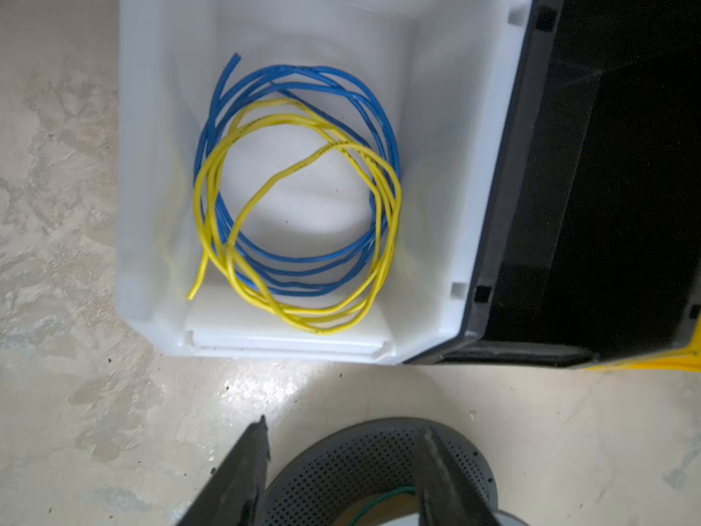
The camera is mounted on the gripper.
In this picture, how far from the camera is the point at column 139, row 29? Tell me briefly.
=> I'd say 87 mm.
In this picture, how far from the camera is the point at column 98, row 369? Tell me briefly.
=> I'd say 182 mm.
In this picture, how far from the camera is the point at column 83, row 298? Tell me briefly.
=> I'd say 172 mm.
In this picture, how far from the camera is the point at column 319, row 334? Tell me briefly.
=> I'd say 156 mm.
